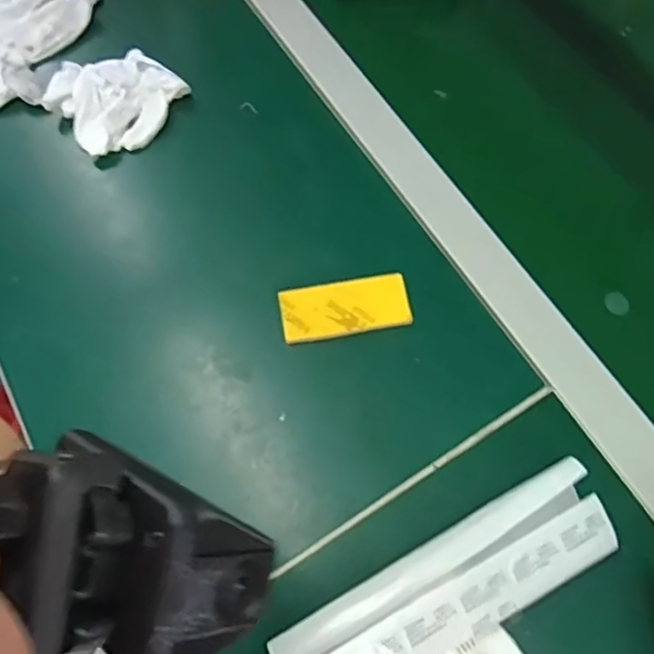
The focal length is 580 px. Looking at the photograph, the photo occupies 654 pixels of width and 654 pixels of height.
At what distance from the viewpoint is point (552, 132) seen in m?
0.558

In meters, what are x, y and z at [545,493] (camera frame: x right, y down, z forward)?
(0.125, 0.094, 0.336)

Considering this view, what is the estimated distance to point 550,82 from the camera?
539 mm

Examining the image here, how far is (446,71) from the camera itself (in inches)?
21.67

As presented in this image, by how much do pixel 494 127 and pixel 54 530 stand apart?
0.559m

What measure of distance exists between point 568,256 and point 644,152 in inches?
5.02

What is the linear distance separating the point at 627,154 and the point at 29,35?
0.541m

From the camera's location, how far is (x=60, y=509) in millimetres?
115

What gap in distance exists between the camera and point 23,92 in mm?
446

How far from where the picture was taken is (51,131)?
46.7 cm

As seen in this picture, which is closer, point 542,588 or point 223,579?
point 223,579

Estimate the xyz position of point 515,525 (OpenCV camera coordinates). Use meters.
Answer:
(0.106, 0.110, 0.329)

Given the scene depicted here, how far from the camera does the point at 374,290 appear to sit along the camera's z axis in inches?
15.81

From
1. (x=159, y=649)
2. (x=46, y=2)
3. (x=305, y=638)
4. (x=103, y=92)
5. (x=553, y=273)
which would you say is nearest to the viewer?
(x=159, y=649)

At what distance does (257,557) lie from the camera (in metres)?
0.126

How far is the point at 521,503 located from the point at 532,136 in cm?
38.2

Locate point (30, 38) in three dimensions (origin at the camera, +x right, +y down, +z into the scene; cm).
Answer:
(-24.2, -23.6, 46.8)

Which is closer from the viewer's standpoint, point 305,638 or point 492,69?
point 305,638

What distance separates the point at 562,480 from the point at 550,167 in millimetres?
355

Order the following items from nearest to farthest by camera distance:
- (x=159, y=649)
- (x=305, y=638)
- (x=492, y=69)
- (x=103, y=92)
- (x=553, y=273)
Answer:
(x=159, y=649), (x=305, y=638), (x=103, y=92), (x=492, y=69), (x=553, y=273)

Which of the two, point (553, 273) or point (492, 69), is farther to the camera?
point (553, 273)

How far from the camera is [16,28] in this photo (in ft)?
1.560

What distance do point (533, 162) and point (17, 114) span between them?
47.1 centimetres
